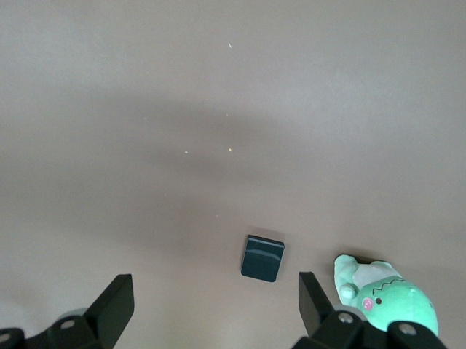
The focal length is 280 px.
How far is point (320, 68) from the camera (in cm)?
46.3
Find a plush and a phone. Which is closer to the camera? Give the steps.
Plush: pixel (389, 297), depth ≈ 37.8 cm
Phone: pixel (262, 257), depth ≈ 54.6 cm
Depths: 37.8 < 54.6
Closer to the camera: plush
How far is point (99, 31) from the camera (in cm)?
49.9
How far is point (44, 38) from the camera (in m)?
0.515
